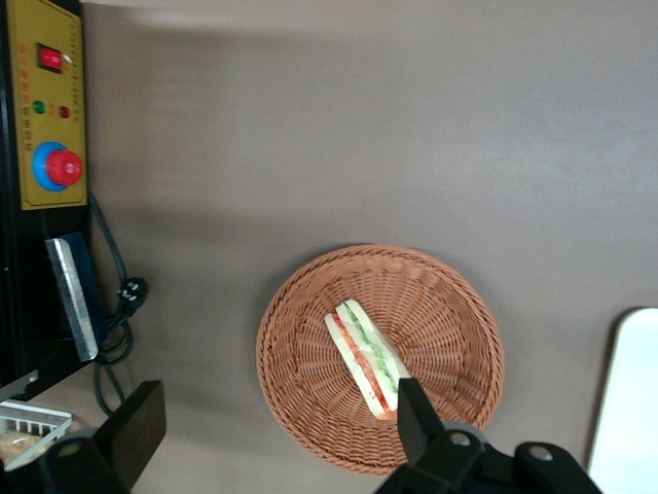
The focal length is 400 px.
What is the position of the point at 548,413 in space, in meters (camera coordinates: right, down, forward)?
(0.280, 0.208, 0.512)

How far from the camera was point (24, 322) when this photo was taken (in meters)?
0.480

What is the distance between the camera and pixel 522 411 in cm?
51.6

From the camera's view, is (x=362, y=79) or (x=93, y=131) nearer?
(x=362, y=79)

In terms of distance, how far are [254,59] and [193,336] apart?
0.381 m

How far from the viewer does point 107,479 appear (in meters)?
0.086

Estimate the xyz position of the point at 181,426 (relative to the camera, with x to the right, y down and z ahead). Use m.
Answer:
(-0.228, 0.264, 0.601)

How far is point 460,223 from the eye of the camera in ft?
1.596

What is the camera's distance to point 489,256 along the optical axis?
0.488 m

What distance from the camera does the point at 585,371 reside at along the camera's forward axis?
495 millimetres

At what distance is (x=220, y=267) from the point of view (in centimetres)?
54.4

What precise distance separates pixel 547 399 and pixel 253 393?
15.53 inches

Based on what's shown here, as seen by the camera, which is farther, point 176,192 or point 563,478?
point 176,192

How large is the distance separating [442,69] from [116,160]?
1.436 feet

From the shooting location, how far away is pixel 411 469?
8.8 centimetres

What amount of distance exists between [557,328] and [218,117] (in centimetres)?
50.2

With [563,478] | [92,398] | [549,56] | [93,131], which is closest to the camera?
[563,478]

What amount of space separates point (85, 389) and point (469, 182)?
63.9 cm

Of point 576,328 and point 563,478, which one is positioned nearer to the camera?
point 563,478

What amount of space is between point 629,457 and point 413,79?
0.540 metres

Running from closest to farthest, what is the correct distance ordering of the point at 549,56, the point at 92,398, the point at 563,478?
the point at 563,478 → the point at 549,56 → the point at 92,398

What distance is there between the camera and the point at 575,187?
0.460 metres

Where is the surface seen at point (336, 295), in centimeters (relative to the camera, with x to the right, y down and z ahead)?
(0.6, 5.6, 51.3)
